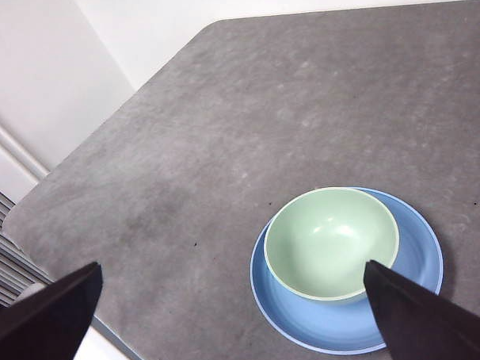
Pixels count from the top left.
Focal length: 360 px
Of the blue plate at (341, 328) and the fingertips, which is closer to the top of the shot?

the fingertips

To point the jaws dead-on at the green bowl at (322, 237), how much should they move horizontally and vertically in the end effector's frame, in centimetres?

10.7 centimetres to the right; 13.9 centimetres down

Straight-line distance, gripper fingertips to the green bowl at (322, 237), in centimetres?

32.5 centimetres

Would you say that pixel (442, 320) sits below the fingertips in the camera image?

yes

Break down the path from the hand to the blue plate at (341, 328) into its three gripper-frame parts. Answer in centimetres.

10.9 centimetres to the right; 19.2 centimetres down; 18.1 centimetres forward

